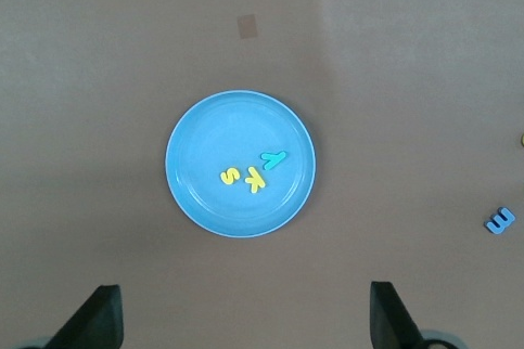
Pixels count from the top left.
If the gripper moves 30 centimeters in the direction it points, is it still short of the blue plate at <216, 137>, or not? Yes
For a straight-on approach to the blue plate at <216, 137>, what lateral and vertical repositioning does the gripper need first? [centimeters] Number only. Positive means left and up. [6.9, 2.1]
